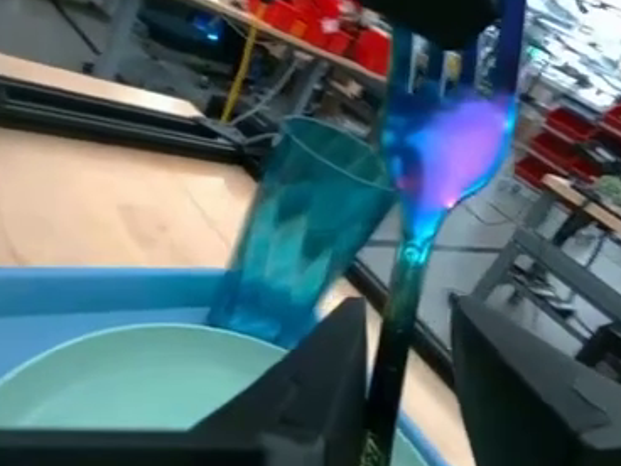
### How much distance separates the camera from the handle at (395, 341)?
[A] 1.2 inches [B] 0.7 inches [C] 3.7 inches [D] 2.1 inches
C

